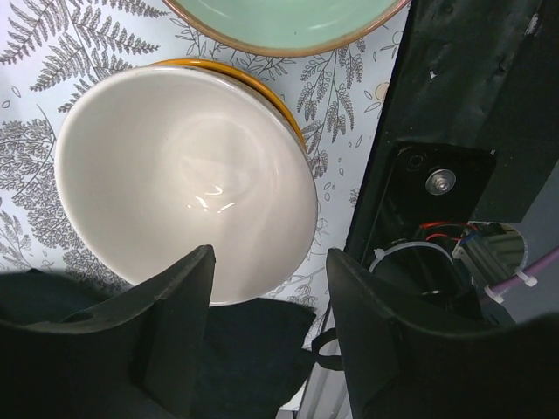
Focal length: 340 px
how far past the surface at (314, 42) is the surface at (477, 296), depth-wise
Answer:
About 5.9 cm.
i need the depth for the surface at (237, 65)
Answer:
Its depth is about 19.6 cm.
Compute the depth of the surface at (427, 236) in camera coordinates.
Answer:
The depth is 25.8 cm.
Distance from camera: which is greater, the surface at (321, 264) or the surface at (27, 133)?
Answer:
Looks like the surface at (321, 264).
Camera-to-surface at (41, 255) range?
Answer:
Estimated at 27.7 cm.
